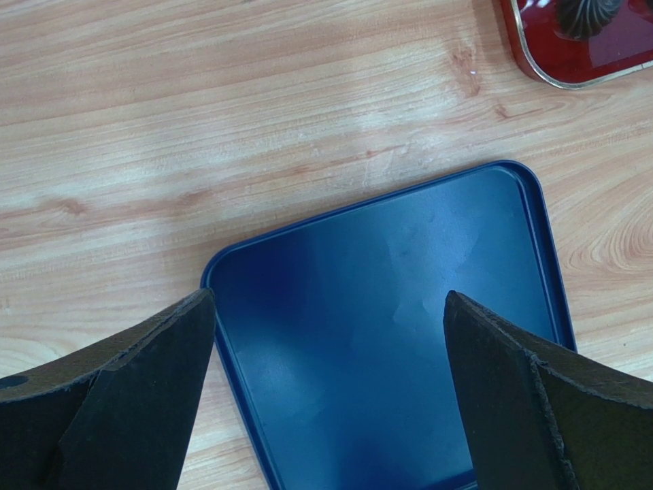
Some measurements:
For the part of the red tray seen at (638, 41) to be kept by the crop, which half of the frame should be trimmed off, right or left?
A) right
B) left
B
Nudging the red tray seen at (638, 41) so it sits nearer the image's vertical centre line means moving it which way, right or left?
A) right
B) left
B
